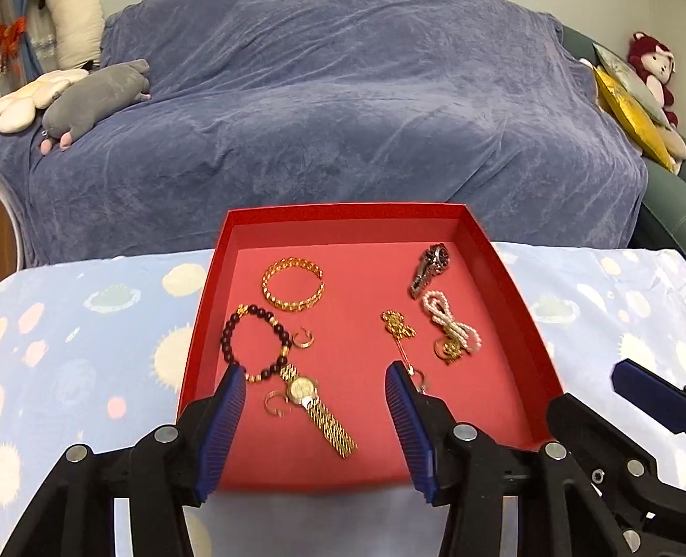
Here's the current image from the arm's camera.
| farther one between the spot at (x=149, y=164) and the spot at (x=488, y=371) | the spot at (x=149, y=164) |
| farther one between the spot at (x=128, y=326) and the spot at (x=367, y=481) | the spot at (x=128, y=326) |
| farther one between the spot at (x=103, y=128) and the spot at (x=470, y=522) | the spot at (x=103, y=128) |
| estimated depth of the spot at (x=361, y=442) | 19.3cm |
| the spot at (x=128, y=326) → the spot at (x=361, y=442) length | 22.8cm |
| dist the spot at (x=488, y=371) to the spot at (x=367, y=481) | 12.8cm |
